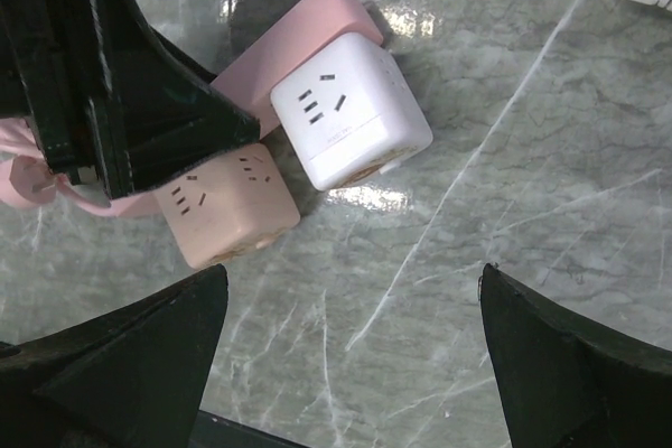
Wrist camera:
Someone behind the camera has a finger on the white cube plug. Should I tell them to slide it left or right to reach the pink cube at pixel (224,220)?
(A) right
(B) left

B

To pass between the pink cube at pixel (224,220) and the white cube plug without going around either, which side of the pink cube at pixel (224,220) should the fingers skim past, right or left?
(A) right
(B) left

A

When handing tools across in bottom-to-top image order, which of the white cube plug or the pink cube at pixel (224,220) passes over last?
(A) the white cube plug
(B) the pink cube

A

